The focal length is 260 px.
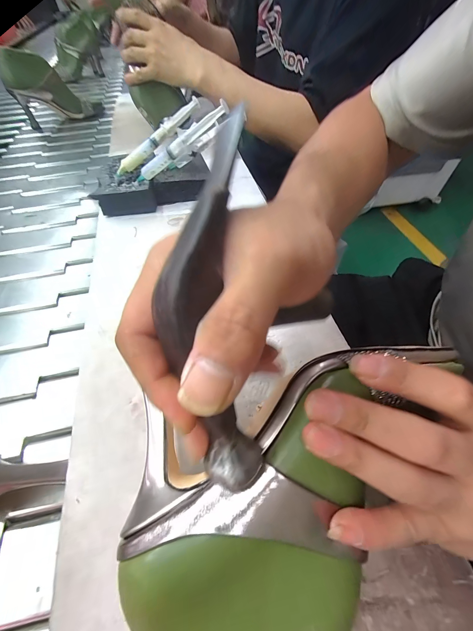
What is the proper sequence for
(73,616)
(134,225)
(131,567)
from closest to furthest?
(131,567) < (73,616) < (134,225)

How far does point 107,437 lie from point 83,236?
0.366 metres

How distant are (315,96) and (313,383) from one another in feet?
1.750

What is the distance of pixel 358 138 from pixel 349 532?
282mm

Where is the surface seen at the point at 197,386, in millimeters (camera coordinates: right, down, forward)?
(-13, 24, 84)

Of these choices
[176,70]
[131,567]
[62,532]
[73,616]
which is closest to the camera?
[131,567]

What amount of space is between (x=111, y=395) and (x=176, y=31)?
601 millimetres

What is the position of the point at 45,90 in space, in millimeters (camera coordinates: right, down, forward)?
(-533, -623, 701)

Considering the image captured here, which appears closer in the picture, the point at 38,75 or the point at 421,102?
the point at 421,102

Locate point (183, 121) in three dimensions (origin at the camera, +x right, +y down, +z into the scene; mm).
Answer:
(-80, -293, 386)

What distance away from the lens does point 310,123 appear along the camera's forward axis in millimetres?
501

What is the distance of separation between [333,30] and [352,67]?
0.207 feet

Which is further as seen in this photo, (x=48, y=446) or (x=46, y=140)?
(x=46, y=140)

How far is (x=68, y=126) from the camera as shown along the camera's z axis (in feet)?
2.503

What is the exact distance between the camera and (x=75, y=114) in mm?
777

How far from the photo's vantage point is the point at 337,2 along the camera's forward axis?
42.5cm

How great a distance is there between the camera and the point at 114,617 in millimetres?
142

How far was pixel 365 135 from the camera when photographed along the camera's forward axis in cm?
23.0

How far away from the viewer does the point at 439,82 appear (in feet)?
0.682

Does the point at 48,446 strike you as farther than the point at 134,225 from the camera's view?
No

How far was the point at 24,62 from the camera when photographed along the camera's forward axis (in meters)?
0.643

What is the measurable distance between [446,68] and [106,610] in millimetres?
433

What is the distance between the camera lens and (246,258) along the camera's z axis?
9.9 centimetres
